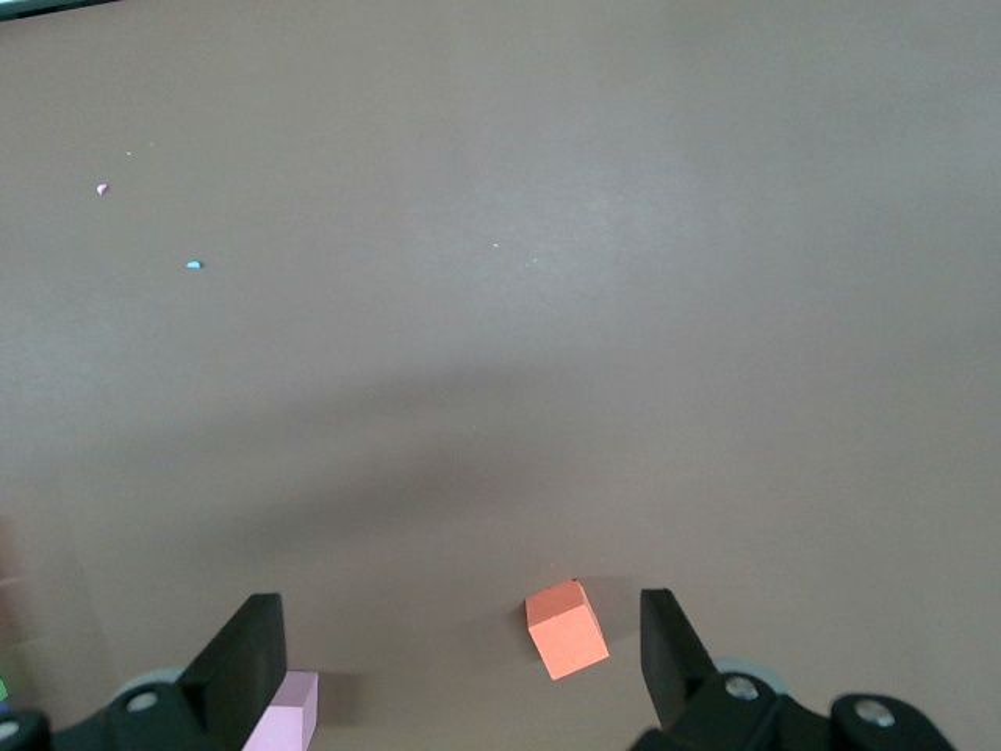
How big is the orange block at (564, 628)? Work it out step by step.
Actual size: about 7.9 cm
Endpoints: (547, 588), (581, 667)
Apparent size = sqrt((581 - 547)^2 + (667 - 588)^2) = 86 px
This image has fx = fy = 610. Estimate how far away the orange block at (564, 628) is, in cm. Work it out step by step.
Distance = focal length * actual size / apparent size = 610 * 7.9 / 86 = 56.0 cm
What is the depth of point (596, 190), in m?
0.578
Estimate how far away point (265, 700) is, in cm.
13.7
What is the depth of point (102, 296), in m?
0.575
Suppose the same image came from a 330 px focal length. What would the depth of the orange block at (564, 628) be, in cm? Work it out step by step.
Distance = focal length * actual size / apparent size = 330 * 7.9 / 86 = 30.3 cm
